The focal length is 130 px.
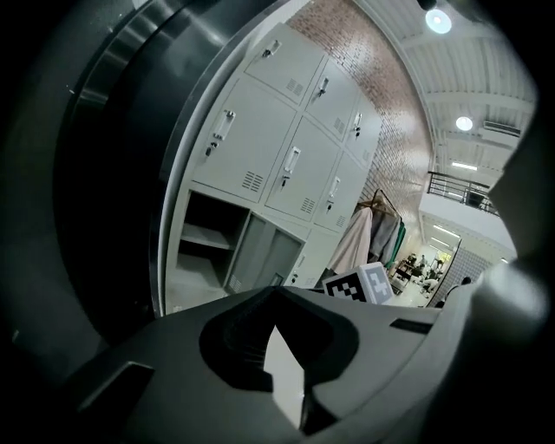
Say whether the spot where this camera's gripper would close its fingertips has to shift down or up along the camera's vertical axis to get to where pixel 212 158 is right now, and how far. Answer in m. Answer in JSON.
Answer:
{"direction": "up", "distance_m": 0.259}

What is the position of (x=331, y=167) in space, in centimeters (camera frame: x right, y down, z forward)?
(27.7, -25.7, 59.3)

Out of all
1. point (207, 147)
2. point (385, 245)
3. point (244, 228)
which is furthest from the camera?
point (385, 245)

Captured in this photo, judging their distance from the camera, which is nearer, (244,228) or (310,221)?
(244,228)

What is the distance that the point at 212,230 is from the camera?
0.628 meters

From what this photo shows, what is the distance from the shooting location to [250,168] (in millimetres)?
451

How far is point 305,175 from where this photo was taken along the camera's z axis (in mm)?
551

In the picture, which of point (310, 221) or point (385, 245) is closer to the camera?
point (310, 221)

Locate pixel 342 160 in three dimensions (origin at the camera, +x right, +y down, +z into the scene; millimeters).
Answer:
(346, -308, 607)

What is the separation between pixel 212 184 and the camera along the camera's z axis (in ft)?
1.369

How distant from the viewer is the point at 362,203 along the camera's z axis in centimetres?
139.5

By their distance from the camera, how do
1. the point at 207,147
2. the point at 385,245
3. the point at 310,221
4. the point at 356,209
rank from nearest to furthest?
the point at 207,147, the point at 310,221, the point at 385,245, the point at 356,209

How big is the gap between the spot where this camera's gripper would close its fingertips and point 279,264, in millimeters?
331

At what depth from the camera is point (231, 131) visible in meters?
0.383

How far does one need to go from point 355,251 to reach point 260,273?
102.4cm

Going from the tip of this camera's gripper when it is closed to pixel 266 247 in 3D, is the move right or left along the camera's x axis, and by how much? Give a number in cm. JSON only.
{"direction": "left", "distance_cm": 4.1}

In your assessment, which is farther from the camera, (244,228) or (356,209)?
(356,209)

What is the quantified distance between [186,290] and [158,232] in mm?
353

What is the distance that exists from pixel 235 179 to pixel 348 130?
637mm

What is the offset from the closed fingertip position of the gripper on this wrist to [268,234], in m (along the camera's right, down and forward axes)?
(-0.034, -0.001, 0.347)

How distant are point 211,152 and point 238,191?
0.537 feet

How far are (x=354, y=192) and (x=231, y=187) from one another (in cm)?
69.1

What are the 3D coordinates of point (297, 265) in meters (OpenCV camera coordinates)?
(0.124, 0.260, 0.704)

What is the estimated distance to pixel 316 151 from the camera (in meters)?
0.533

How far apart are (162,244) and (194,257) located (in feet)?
0.917

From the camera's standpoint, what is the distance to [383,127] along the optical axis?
1.268 metres

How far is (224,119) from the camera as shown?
35.8cm
